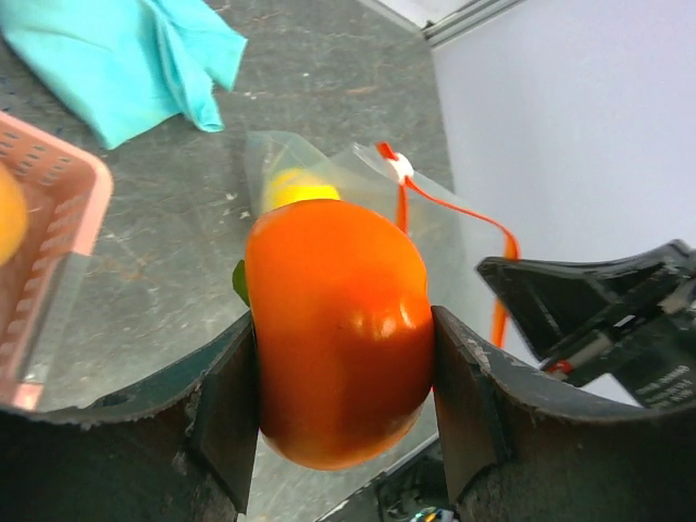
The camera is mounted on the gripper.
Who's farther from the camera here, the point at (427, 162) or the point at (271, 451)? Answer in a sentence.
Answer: My answer is the point at (427, 162).
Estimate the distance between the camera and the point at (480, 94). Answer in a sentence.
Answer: It's about 82.5 cm away.
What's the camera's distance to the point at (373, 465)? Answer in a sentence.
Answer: That's 55.5 cm.
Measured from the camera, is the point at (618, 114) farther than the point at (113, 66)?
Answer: Yep.
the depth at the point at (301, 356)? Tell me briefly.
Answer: About 11.5 cm from the camera.
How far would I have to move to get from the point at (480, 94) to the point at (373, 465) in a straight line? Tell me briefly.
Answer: roughly 69.0 cm
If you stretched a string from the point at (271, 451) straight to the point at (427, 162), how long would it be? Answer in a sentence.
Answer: It's about 54.9 cm.
